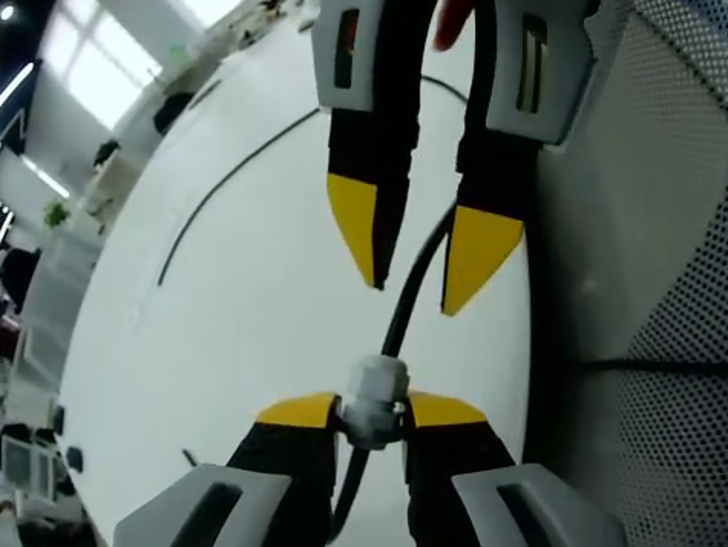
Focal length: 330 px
lens-to-spot at (203, 32) distance: 1.881 meters
line length the spot at (186, 42) to the spot at (425, 98): 2.841 meters
nearest to cam (the spot at (278, 210)|the spot at (186, 42)): The spot at (278, 210)
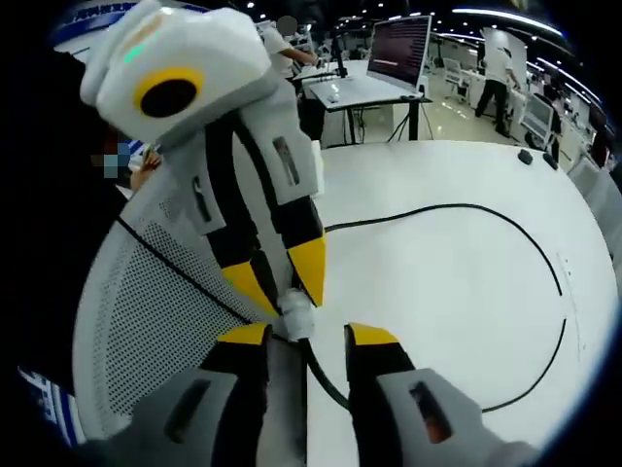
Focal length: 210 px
lens-to-spot at (433, 125) distance: 2.096 meters
line length the spot at (320, 287) to the spot at (236, 307): 0.138 meters
nearest to cam (the spot at (421, 226)|the spot at (292, 184)): The spot at (292, 184)
